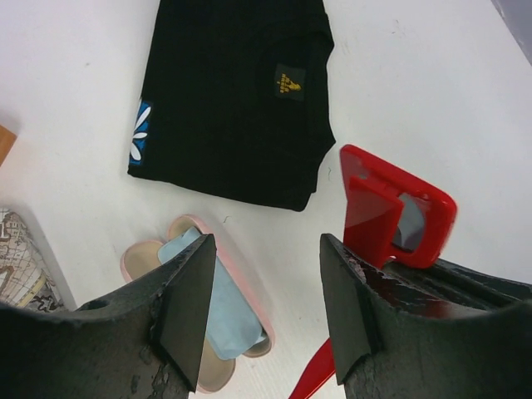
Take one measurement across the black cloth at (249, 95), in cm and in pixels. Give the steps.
Real size ≈ 21.6 cm
Endpoints: (145, 77), (328, 109)
Apparent size = √((328 - 145)² + (109 - 77)²) = 186 px
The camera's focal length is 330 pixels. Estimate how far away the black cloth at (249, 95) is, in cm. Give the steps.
Depth = focal length × real size / apparent size = 330 × 21.6 / 186 = 38.3 cm
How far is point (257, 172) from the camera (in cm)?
36.3
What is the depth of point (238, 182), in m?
0.359
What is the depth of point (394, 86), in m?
0.432
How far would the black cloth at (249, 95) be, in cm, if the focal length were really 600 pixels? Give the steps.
Depth = focal length × real size / apparent size = 600 × 21.6 / 186 = 69.7 cm
